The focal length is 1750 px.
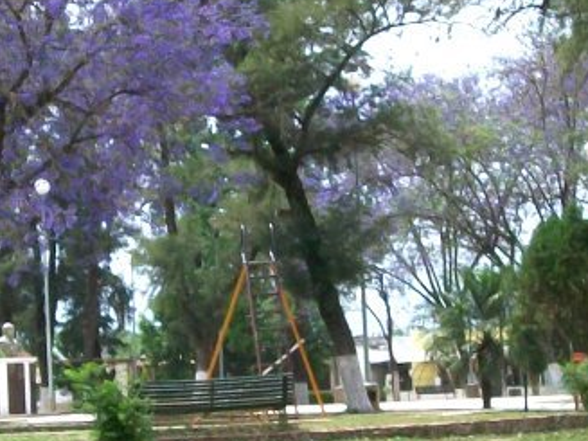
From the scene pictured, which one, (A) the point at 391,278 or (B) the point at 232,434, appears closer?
(B) the point at 232,434

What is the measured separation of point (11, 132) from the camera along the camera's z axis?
31594 mm

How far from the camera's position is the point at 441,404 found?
47182 mm

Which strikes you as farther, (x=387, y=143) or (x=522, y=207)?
(x=522, y=207)

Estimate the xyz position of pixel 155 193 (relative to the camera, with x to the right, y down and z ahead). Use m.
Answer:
(-2.96, -0.58, 37.44)

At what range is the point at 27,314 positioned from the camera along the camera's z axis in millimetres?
69187

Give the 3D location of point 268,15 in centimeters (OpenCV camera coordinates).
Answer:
(-55, -442, 3806)

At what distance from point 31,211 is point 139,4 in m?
4.73

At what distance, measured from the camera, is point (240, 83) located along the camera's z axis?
34164mm

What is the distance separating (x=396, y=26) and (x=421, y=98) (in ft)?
38.6

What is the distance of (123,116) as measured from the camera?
106 ft

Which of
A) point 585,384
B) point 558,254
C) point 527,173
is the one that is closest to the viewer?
point 585,384

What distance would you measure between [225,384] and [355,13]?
39.3 ft

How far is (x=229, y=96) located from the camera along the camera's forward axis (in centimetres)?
3371

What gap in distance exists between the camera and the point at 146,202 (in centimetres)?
4021

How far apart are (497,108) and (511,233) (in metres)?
4.10

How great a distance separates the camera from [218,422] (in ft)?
93.0

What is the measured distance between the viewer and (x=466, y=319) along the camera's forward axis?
43.7 metres

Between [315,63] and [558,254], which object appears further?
[315,63]

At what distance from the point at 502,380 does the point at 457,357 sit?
1388 cm

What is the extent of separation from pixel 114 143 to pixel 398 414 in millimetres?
7707

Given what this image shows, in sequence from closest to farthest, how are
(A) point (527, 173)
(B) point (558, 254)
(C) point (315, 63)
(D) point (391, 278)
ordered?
(B) point (558, 254)
(C) point (315, 63)
(A) point (527, 173)
(D) point (391, 278)

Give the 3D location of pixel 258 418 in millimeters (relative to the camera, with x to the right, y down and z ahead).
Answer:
(-598, 3292, 29099)
